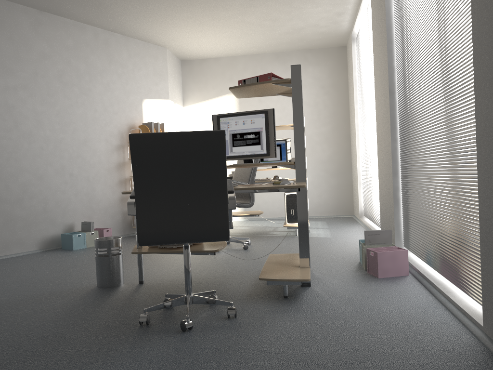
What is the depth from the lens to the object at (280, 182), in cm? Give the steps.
Opposite edges: (272, 182), (290, 182)
Actual span parallel to the image plane: about 12.6 cm
Span in the image = 290 - 272 = 18 px
Focal length: about 430 px
Distance from the camera = focal length * actual span / span in the image = 430 * 12.6 / 18 = 301.0 cm
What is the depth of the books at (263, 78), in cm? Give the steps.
Opposite edges: (238, 83), (281, 77)
Actual span parallel to the image plane: about 33.5 cm
Span in the image = sqrt((281 - 238)^2 + (83 - 77)^2) = 43 px
Distance from the camera = focal length * actual span / span in the image = 430 * 33.5 / 43 = 335.0 cm
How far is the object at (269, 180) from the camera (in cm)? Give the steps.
Opposite edges: (259, 179), (280, 179)
Actual span parallel to the image plane: about 15.5 cm
Span in the image = 280 - 259 = 21 px
Distance from the camera = focal length * actual span / span in the image = 430 * 15.5 / 21 = 317.4 cm
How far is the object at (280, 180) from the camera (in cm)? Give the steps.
Opposite edges: (272, 179), (288, 179)
Actual span parallel to the image plane: about 11.5 cm
Span in the image = 288 - 272 = 16 px
Distance from the camera = focal length * actual span / span in the image = 430 * 11.5 / 16 = 309.1 cm
